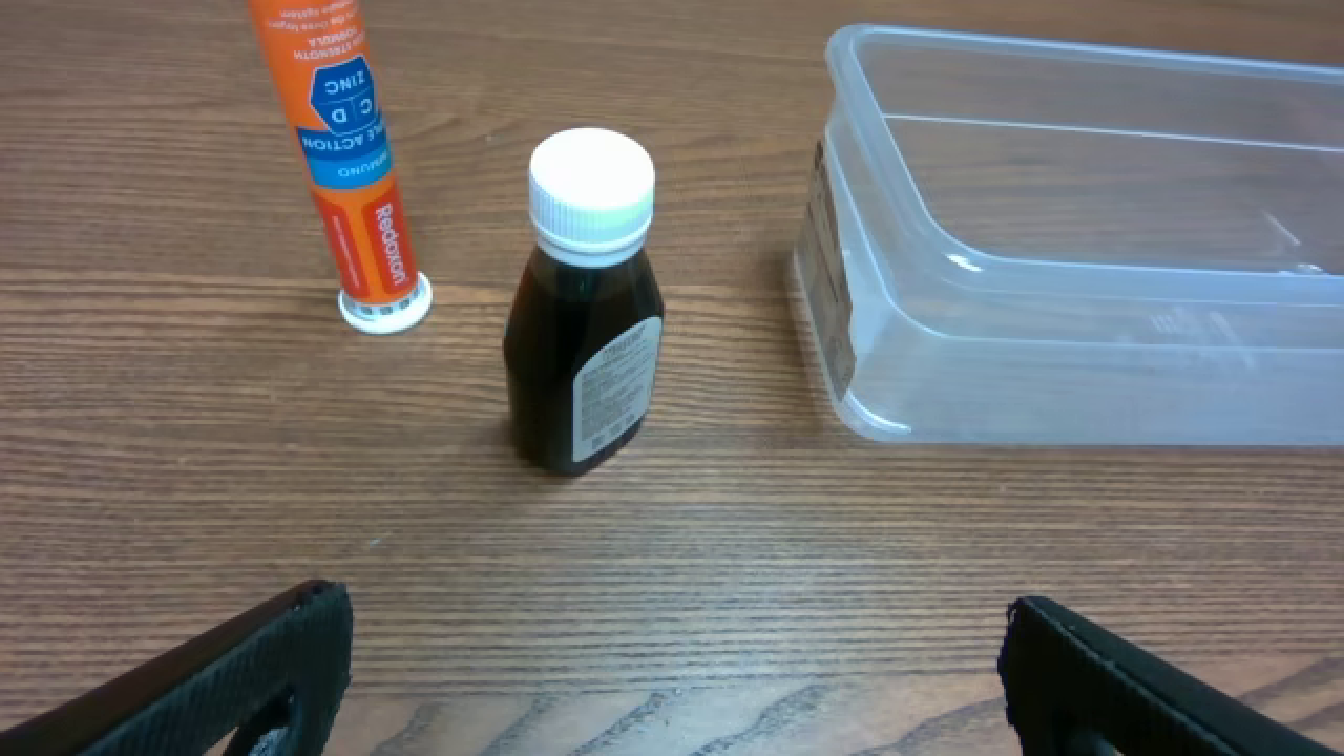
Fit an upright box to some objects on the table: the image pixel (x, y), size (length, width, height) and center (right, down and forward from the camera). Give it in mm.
- dark bottle with white cap: [582, 339], [37, 32, 111], [-27, -9, 195] mm

